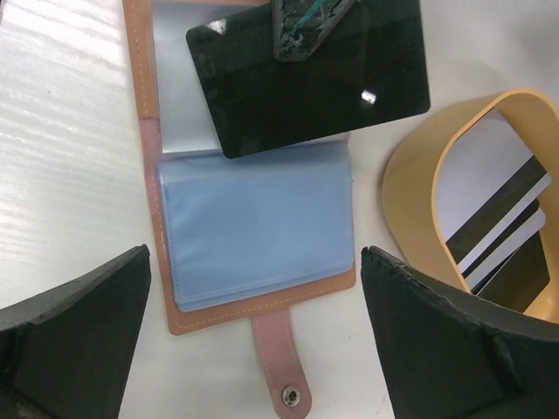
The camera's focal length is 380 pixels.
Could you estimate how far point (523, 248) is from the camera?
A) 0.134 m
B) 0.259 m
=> B) 0.259 m
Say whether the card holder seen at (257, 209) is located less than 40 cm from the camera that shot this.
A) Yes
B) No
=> A) Yes
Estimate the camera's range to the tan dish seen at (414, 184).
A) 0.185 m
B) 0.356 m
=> A) 0.185 m
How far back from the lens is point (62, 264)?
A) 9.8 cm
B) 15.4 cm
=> B) 15.4 cm
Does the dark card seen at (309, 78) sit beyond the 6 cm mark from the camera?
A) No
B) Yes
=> B) Yes
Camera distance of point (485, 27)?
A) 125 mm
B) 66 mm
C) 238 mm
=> C) 238 mm
